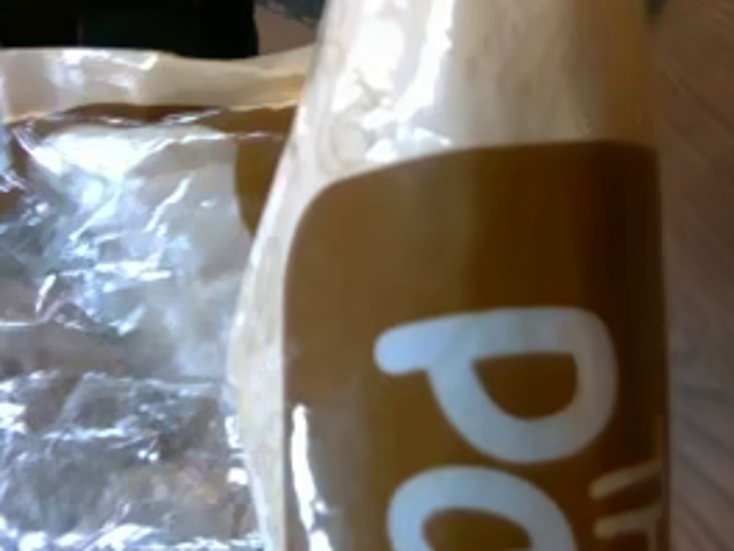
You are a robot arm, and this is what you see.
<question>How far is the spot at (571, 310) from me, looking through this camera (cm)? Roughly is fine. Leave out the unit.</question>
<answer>6</answer>
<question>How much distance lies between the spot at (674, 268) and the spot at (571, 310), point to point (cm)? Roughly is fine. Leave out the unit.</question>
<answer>39</answer>
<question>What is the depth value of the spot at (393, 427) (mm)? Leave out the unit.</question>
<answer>62</answer>
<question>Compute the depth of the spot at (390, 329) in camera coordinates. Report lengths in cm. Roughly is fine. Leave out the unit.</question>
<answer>6</answer>
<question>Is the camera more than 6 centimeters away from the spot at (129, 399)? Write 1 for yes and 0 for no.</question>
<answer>1</answer>
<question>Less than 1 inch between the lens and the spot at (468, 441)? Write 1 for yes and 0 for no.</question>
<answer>0</answer>
